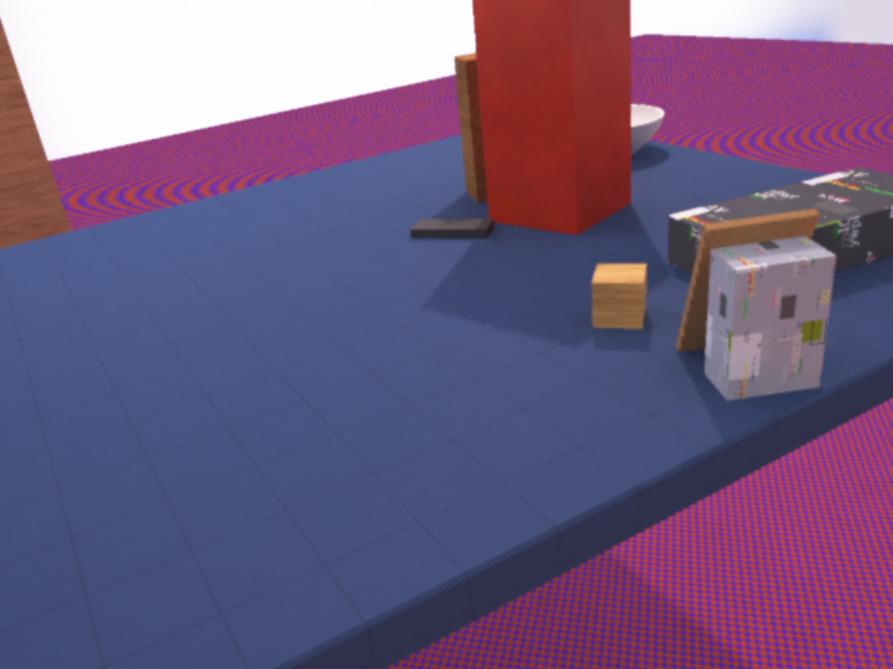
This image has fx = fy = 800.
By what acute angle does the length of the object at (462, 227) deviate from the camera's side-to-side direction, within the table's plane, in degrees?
18°

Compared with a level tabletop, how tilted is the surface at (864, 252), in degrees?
90°

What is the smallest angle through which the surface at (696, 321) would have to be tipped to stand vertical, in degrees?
20°

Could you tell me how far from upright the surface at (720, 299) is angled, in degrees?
0°

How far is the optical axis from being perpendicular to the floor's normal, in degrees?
26°

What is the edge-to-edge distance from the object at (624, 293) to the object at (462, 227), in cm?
17.8 cm

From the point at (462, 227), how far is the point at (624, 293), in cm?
23.7 cm

